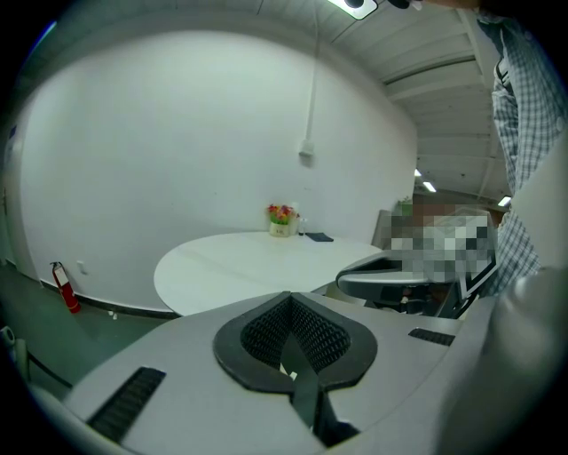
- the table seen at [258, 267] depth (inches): 17.6
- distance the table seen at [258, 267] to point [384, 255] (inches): 15.0
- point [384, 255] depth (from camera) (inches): 6.6
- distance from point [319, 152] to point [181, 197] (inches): 34.8
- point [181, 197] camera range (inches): 23.7
